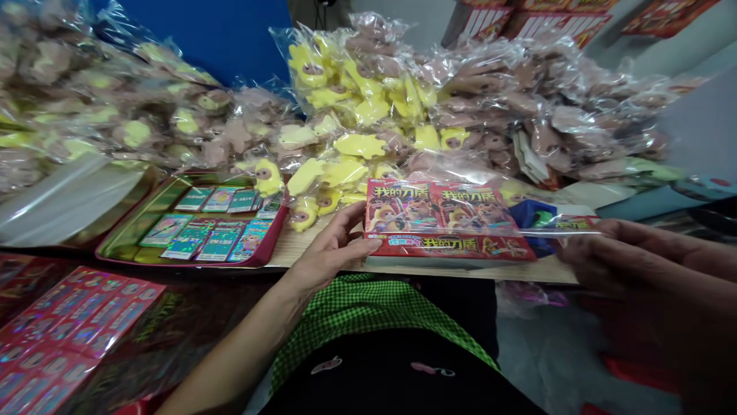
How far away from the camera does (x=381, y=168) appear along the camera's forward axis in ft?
1.323

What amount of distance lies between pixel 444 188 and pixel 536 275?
1.013 ft

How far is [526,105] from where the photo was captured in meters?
0.376

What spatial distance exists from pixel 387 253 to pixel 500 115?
51.9cm

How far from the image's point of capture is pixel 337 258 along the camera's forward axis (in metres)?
0.190

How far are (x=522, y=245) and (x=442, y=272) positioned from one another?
6.35 inches

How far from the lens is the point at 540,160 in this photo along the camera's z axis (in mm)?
429

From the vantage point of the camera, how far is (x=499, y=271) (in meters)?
0.344

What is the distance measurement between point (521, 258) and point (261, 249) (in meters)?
0.379

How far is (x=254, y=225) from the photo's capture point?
1.216ft

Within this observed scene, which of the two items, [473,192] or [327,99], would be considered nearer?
[473,192]

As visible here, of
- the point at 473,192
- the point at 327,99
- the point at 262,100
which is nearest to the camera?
the point at 473,192

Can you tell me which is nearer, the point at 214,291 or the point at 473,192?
the point at 473,192

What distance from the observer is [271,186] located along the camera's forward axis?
0.374m

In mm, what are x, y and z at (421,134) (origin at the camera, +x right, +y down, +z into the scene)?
(140, -232, 431)

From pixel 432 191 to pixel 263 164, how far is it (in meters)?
0.341

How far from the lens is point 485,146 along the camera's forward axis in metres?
0.484

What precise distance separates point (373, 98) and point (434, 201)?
0.325m

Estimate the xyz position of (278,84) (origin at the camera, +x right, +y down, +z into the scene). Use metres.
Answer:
(-0.206, -0.403, 0.443)

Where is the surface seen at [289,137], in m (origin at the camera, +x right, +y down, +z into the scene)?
(-0.158, -0.202, 0.391)

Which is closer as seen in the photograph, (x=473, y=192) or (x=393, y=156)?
(x=473, y=192)

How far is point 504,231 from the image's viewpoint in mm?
238

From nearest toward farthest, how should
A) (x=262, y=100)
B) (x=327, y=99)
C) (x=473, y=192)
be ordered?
(x=473, y=192), (x=327, y=99), (x=262, y=100)
